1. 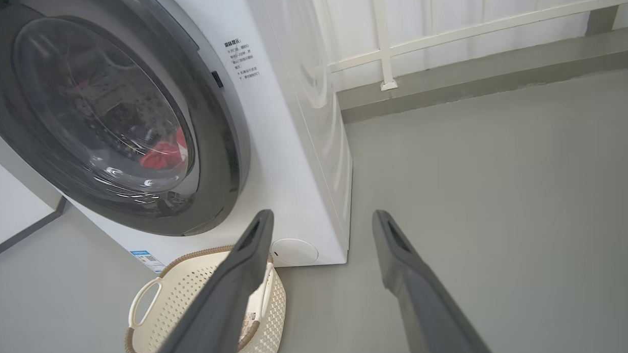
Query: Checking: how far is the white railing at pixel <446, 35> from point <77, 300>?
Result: 182.3 cm.
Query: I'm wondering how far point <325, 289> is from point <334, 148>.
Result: 35.4 cm.
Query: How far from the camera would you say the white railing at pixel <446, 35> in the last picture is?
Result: 114.9 cm.
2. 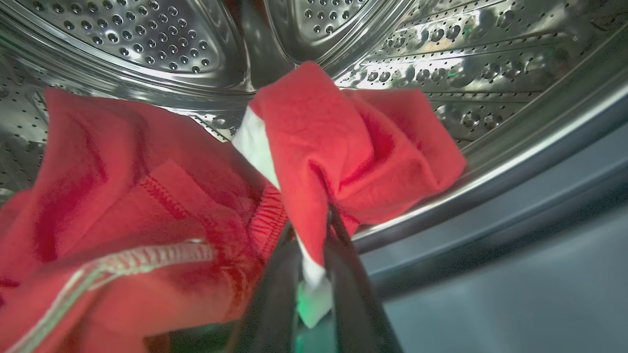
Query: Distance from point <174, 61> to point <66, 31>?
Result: 11.2 cm.
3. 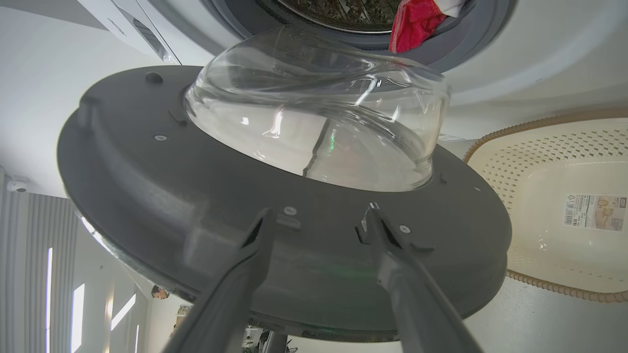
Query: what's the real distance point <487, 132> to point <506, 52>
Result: 29.3 cm.
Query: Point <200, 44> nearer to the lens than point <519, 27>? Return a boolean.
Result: False
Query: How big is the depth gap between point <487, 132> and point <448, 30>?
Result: 21.1 cm.
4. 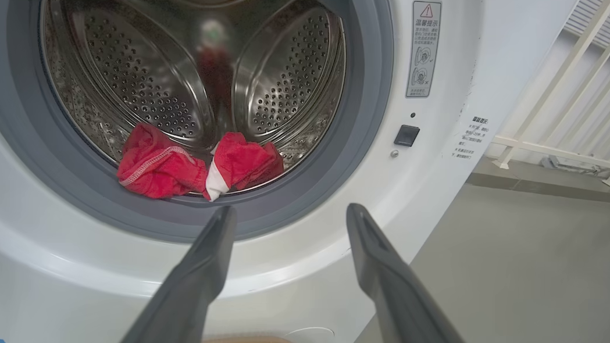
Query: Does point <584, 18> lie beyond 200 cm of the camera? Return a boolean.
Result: False
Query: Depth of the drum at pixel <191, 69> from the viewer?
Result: 57.3 cm.
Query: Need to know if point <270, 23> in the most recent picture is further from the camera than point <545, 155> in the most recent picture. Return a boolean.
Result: False
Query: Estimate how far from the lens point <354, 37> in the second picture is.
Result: 30.5 cm.
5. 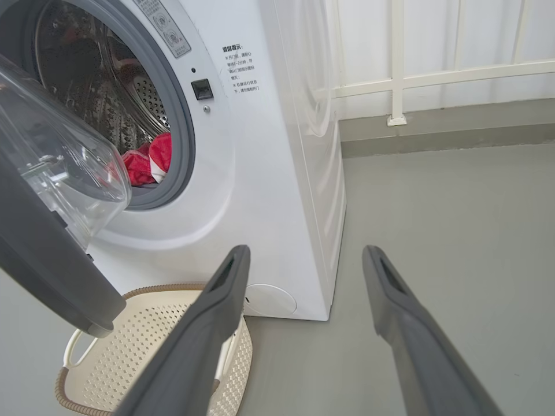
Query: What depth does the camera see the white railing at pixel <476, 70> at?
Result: 107.9 cm.
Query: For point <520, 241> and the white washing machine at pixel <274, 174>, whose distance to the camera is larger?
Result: Point <520, 241>.
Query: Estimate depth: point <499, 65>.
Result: 107.1 cm.
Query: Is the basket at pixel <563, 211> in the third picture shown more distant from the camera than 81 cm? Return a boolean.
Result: False
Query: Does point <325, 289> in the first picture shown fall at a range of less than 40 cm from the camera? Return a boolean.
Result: False
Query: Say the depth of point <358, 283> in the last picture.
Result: 65.7 cm.
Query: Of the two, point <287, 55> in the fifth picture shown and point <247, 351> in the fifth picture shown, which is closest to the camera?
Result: Point <287, 55> in the fifth picture shown.
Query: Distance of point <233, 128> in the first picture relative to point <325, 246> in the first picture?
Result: 33.2 cm.
